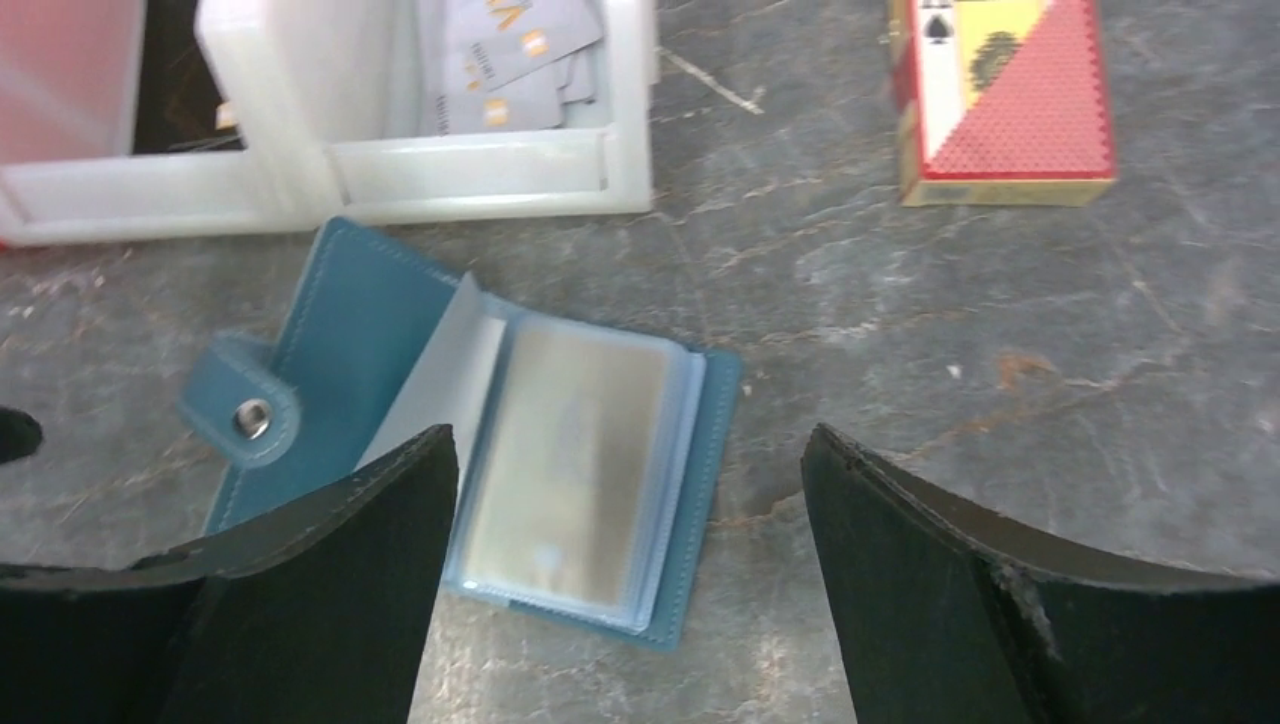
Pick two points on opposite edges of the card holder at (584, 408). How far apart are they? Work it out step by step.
Physical size ≈ 15.4 cm
Edges: (203, 356), (713, 489)
Size in the image = √((713 − 203)² + (489 − 356)²) = 527 px
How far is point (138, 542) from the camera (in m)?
0.239
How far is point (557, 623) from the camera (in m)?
0.220
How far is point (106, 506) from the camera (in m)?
0.243
